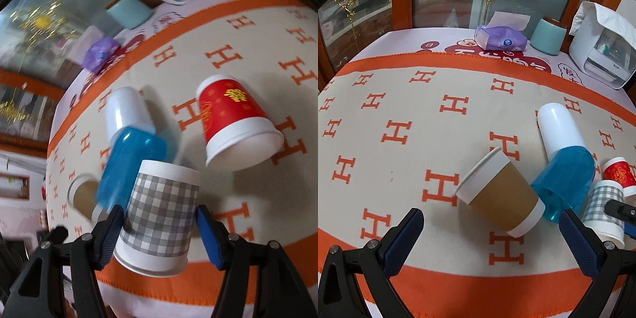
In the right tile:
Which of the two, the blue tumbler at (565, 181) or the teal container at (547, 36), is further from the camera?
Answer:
teal container
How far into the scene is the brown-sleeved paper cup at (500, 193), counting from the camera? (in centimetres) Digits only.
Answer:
15
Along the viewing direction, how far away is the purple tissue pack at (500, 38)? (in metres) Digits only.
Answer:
0.35
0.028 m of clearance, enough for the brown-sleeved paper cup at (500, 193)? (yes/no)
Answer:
no
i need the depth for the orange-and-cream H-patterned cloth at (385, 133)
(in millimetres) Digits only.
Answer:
220
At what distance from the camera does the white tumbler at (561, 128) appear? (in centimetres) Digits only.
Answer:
22
